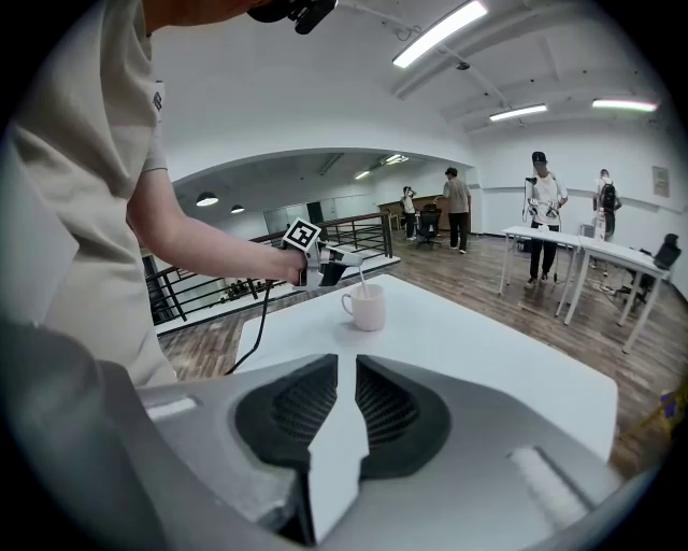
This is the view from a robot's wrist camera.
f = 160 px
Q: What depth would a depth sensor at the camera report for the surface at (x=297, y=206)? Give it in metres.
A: 5.82
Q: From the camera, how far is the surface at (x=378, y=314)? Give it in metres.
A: 0.37
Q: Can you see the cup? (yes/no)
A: Yes.
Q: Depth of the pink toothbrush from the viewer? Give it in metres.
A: Not in this picture.
